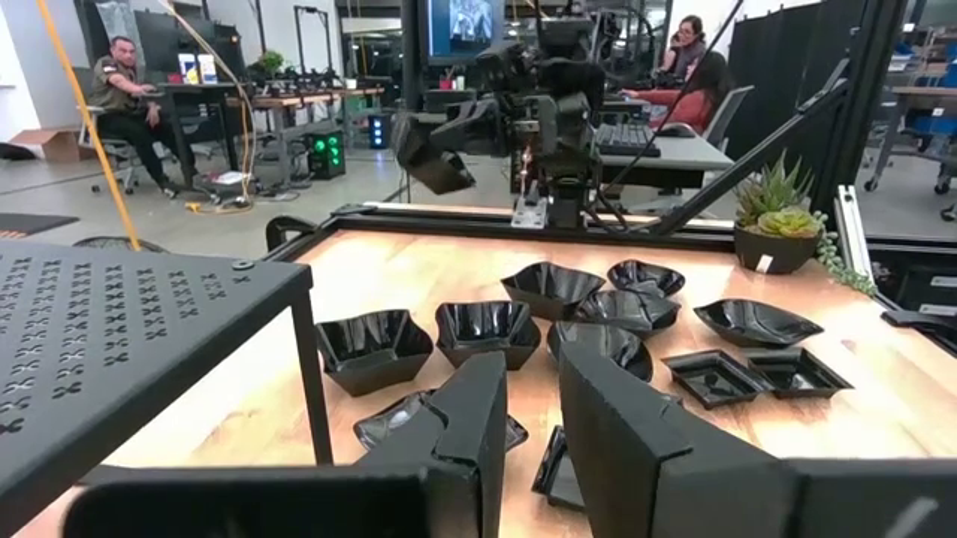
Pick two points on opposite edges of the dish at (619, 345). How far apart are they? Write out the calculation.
True span ≈ 8.7 cm
Edge pixels: (548, 335), (650, 358)
Span in pixels = √((650 − 548)² + (358 − 335)²) = 105 px
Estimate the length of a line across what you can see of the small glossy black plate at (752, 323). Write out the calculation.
True span ≈ 10.1 cm
Edge pixels: (705, 322), (814, 322)
Span in pixels = 814 − 705 = 109 px
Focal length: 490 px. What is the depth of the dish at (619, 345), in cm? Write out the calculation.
Depth = focal length × true span ÷ span in pixels = 490 × 8.7 ÷ 105 = 40.6 cm
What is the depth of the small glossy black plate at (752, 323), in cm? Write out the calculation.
Depth = focal length × true span ÷ span in pixels = 490 × 10.1 ÷ 109 = 45.4 cm
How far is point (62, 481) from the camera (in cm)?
11.6
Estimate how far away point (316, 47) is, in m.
4.74
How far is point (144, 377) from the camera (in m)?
0.14
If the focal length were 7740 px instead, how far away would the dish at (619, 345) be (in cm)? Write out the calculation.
Depth = focal length × true span ÷ span in pixels = 7740 × 8.7 ÷ 105 = 641.3 cm
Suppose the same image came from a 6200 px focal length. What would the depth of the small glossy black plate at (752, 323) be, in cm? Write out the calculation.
Depth = focal length × true span ÷ span in pixels = 6200 × 10.1 ÷ 109 = 574.5 cm
